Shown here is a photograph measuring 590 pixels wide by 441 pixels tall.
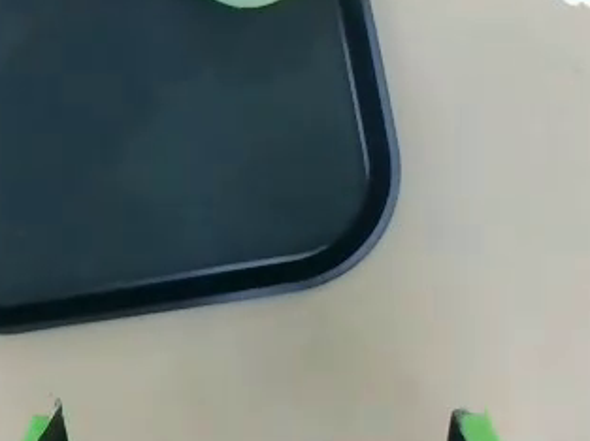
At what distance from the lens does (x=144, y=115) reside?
334mm

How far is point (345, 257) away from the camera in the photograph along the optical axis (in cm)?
32.6

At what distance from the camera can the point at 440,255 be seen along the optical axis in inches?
13.33

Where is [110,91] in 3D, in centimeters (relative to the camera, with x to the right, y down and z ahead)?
(-9.3, -6.6, 33.4)

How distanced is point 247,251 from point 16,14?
0.586 ft

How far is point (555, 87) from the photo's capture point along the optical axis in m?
0.337

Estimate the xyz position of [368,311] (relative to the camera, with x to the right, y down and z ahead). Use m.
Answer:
(0.037, 0.046, 0.340)

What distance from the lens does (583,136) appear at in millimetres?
337

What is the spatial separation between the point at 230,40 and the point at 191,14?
0.082 feet

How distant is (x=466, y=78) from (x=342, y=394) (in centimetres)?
17.3

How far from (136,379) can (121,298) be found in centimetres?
4.5

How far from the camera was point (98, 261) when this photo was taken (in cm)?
33.4

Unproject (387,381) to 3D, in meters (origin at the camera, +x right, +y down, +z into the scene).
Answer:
(0.047, 0.082, 0.340)

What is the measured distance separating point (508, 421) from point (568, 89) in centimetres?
17.6

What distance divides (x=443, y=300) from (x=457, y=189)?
5.6 centimetres

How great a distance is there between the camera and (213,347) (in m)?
0.341

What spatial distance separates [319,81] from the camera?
33.3 cm

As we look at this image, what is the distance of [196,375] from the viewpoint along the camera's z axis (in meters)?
0.341
